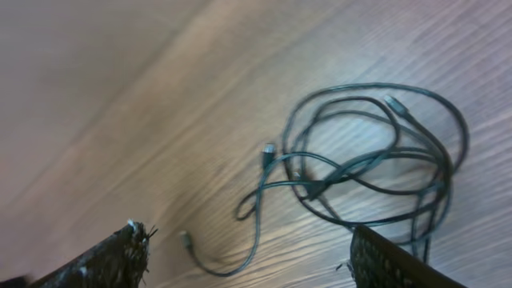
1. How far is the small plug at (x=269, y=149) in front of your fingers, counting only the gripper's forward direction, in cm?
26.2cm
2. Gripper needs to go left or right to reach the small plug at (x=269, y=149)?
Right
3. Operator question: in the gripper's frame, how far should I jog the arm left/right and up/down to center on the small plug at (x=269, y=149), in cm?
Right by 2.0cm, down by 9.1cm
